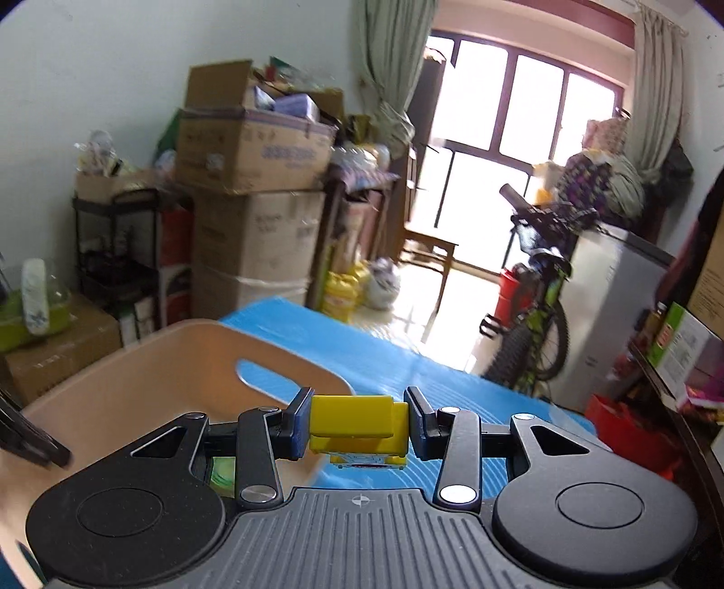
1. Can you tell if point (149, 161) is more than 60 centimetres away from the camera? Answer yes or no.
Yes
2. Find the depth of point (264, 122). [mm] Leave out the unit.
766
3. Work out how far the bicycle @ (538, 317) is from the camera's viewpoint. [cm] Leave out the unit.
91.6
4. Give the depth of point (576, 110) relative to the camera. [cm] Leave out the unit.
212.7
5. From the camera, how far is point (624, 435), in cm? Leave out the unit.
74.7
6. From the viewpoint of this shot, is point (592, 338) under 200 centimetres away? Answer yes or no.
Yes
